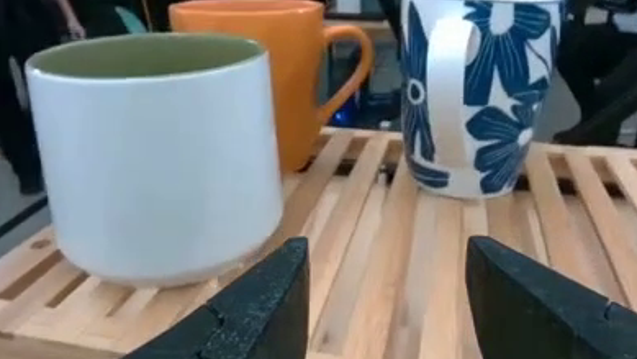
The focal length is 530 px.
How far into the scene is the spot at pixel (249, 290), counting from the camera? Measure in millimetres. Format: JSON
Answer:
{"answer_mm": 80}
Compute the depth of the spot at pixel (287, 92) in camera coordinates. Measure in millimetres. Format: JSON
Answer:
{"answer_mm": 302}
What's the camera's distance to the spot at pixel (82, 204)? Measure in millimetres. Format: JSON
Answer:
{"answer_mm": 207}
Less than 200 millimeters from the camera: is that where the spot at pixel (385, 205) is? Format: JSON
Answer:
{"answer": false}
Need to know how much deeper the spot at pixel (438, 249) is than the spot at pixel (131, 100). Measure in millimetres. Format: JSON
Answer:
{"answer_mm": 69}
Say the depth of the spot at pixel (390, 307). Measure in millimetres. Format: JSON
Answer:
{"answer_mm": 212}
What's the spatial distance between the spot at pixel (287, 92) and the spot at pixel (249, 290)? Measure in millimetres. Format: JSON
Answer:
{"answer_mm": 232}
